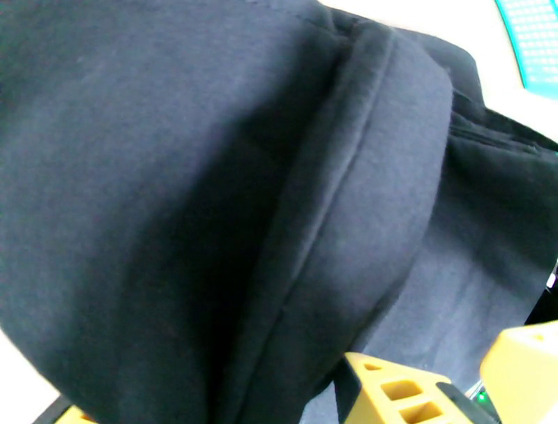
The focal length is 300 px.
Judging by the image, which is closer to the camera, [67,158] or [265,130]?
[67,158]

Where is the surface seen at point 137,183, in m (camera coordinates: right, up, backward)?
(-0.036, 0.010, -0.074)

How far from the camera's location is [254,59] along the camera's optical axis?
82 mm

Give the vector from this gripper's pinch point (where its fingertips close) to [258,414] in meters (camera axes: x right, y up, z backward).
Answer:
(-0.005, -0.011, 0.015)

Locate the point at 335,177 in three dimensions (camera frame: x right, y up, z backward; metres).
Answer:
(0.017, 0.011, -0.072)

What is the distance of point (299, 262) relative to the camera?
0.073 metres

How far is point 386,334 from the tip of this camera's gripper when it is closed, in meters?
0.061

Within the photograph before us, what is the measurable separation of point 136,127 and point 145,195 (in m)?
0.019

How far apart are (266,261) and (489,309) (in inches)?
6.01

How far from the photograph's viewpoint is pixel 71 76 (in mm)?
61

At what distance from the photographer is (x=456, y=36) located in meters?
0.128

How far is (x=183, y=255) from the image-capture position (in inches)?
3.24

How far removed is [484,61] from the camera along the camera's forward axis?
0.148 metres

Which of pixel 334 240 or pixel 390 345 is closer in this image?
pixel 334 240

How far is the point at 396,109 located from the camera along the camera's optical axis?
7.4 cm

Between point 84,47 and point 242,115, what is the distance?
5.6cm

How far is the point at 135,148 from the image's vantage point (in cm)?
7.3

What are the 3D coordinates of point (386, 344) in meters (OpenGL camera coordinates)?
(0.056, -0.058, -0.120)

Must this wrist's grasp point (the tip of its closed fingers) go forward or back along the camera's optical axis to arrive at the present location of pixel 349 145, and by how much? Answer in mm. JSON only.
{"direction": "back", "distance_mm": 18}

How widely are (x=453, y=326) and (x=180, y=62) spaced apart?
17.7 centimetres

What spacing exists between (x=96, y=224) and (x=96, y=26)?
0.060 meters

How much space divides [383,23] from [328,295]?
0.120 m

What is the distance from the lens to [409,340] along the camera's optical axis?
12.4 cm

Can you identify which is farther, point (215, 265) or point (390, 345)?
point (390, 345)

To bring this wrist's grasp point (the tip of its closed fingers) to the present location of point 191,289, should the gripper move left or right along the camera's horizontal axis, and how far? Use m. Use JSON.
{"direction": "left", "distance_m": 0.025}
